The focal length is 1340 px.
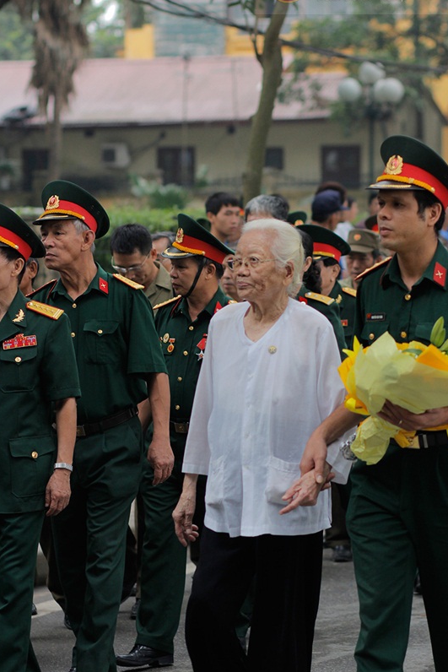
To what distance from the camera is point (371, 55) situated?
122 feet

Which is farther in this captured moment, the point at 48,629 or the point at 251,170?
the point at 251,170

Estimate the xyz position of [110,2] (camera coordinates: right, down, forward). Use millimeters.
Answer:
(-5246, -15483, 62234)

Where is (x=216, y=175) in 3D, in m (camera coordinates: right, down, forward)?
(-0.23, -4.97, 41.52)

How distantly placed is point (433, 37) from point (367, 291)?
3427 centimetres

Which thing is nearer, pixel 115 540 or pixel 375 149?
pixel 115 540

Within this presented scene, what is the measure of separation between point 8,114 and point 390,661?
38262 millimetres

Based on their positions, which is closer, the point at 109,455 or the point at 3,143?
the point at 109,455

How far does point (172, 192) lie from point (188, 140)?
12.7 meters

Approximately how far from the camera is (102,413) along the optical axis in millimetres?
6266

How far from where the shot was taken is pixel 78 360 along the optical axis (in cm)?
632

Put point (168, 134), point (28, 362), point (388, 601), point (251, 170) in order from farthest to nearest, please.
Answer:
point (168, 134) → point (251, 170) → point (28, 362) → point (388, 601)

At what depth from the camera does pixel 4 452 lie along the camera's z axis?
224 inches

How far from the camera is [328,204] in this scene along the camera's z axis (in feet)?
37.5

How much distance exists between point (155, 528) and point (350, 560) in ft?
9.95

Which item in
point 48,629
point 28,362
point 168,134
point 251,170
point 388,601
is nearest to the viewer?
point 388,601

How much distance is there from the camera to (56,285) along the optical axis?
647 cm

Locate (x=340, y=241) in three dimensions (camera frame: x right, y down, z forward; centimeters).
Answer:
(77, -62, 890)

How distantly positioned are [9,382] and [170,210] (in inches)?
546

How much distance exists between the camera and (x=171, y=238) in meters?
10.3

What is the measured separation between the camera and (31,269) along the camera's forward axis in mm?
7973

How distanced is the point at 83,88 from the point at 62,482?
39229 millimetres

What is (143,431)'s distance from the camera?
667 cm
